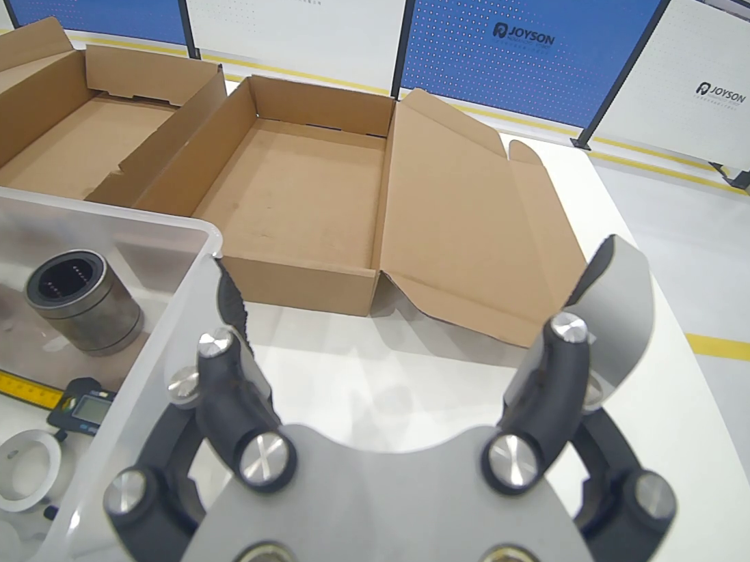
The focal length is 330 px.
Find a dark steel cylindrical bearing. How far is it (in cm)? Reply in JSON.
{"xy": [81, 292], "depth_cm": 20.5}
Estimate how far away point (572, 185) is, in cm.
52.3
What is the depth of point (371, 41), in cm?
215.7
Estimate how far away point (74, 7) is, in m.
2.116
